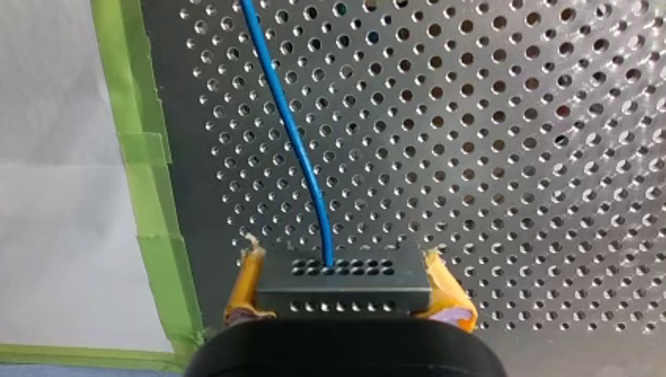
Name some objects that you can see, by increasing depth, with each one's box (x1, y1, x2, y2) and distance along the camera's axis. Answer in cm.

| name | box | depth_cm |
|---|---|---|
| green tape | [93, 0, 203, 366] | 35.2 |
| white paper sheet | [0, 0, 173, 352] | 45.4 |
| green tape | [0, 344, 182, 372] | 52.3 |

